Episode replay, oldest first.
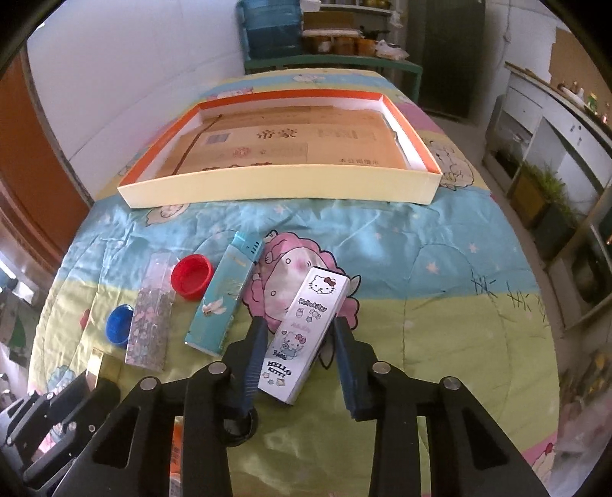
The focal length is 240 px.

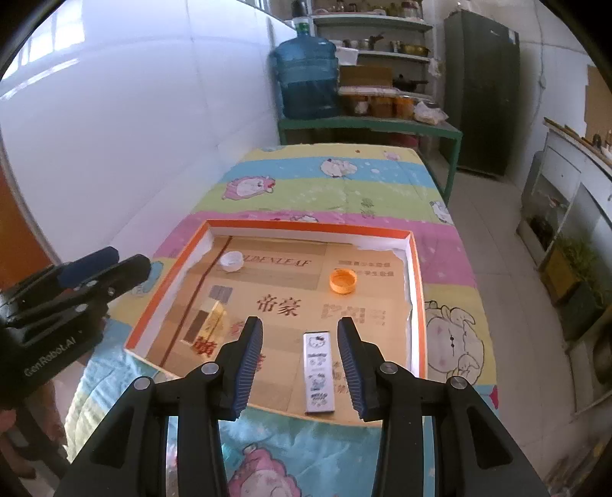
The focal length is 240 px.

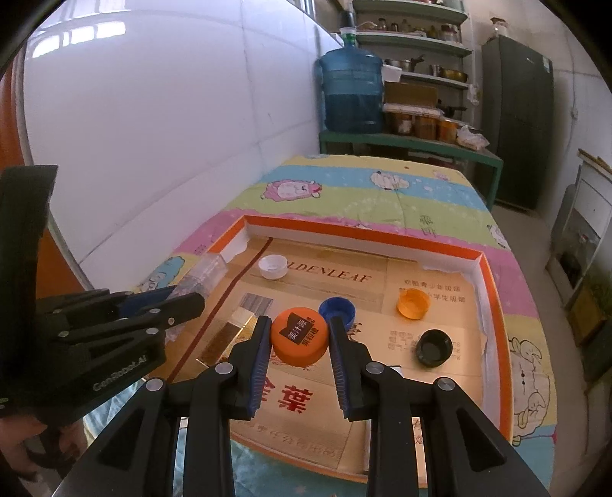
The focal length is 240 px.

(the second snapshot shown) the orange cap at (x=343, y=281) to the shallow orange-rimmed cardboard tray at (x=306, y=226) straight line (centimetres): 9
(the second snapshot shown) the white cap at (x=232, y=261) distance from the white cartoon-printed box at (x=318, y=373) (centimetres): 18
